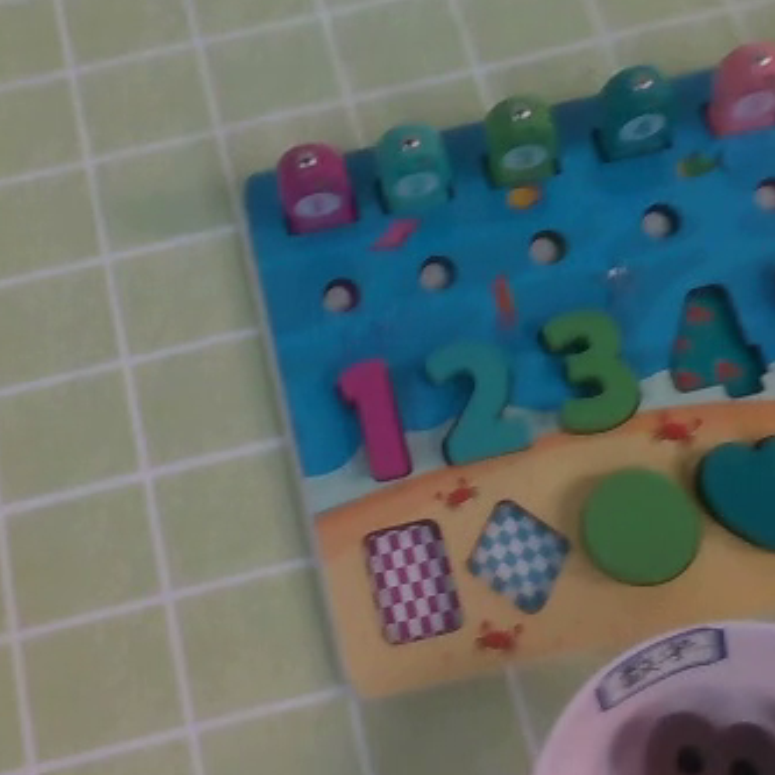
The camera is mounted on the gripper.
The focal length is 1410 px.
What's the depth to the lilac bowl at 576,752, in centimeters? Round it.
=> 39
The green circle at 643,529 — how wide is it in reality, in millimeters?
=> 37
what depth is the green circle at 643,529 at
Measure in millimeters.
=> 437
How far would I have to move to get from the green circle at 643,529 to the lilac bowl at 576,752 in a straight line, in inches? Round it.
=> 3
